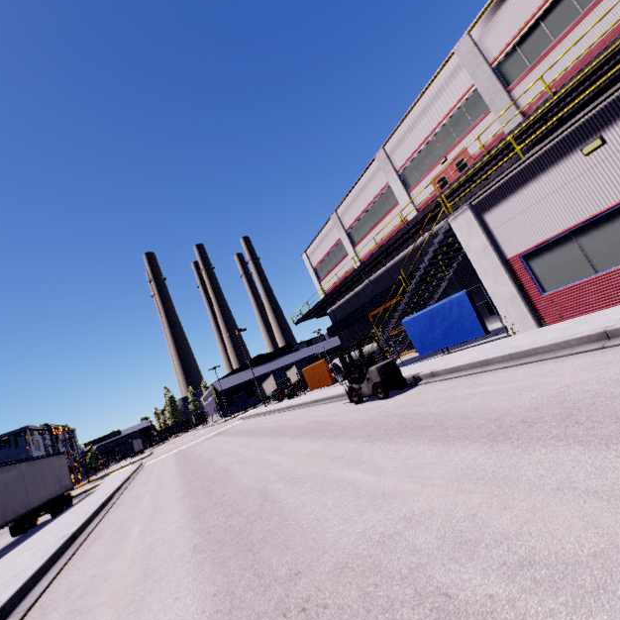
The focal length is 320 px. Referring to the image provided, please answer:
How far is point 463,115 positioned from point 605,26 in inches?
258

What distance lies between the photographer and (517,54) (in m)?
15.8

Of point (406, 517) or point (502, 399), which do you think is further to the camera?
point (502, 399)

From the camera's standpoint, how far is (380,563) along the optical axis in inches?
116

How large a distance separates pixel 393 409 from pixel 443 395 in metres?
1.48

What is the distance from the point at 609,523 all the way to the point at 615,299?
9.36 metres

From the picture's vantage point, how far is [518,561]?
234cm

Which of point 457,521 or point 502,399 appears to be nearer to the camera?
point 457,521

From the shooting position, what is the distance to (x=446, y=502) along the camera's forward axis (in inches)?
136

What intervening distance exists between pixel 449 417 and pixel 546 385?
1.76m

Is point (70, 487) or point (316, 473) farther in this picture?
point (70, 487)

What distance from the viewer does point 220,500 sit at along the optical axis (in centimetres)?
735

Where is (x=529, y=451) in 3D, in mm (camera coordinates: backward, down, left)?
(-3753, 1663, -2593)

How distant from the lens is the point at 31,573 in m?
6.88

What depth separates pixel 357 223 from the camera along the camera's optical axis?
95.5 feet

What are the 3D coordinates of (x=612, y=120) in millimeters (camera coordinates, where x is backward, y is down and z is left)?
(-7976, -4805, -7658)

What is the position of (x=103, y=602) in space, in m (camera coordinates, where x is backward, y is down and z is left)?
(-4.66, 4.27, 3.01)

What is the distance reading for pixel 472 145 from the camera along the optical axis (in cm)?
1860

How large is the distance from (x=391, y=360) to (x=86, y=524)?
12.2 metres

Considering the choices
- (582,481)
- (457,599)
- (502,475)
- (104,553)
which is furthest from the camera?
(104,553)

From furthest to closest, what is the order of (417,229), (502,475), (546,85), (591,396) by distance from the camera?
(417,229)
(546,85)
(591,396)
(502,475)

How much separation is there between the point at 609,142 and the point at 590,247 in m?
2.73

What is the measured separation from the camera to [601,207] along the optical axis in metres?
8.61
